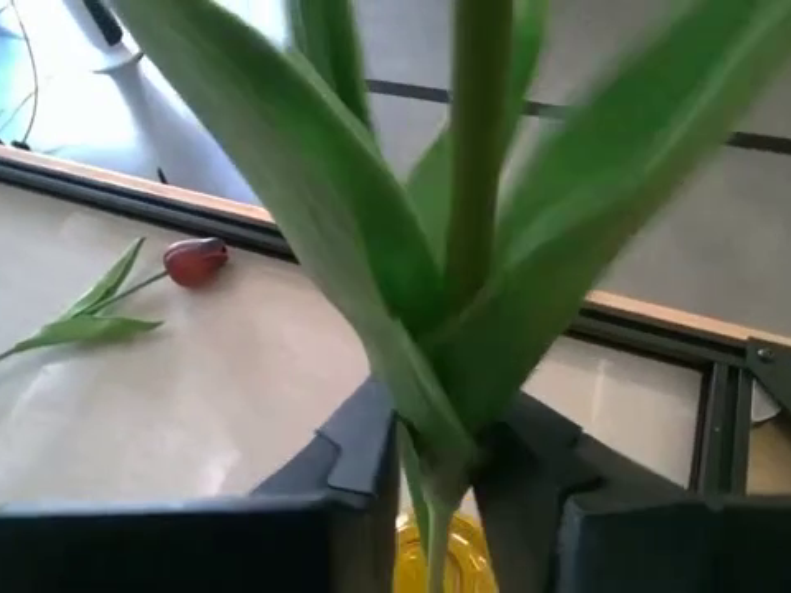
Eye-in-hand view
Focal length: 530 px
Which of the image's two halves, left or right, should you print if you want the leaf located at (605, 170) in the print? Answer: right
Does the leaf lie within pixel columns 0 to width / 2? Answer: no
